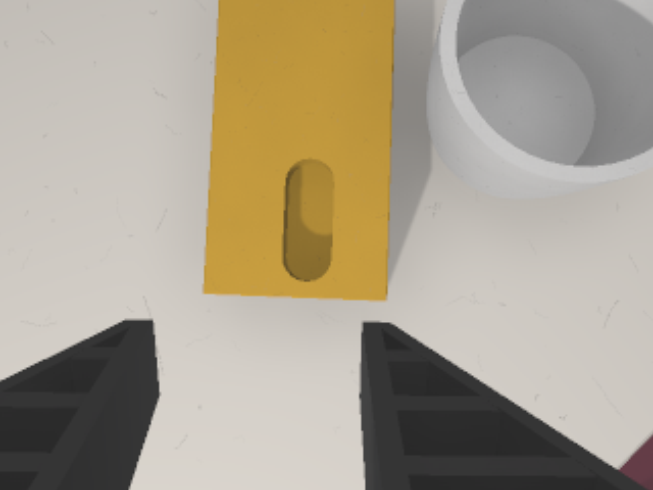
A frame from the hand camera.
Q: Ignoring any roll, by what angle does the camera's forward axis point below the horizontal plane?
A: 86°.
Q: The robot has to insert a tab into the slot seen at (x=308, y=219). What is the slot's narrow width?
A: 1.9 cm.
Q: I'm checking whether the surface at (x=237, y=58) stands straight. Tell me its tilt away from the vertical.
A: 90°.
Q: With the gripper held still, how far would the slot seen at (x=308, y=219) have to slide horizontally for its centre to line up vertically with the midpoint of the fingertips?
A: 3.3 cm.
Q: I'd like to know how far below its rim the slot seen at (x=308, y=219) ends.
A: 1.3 cm.
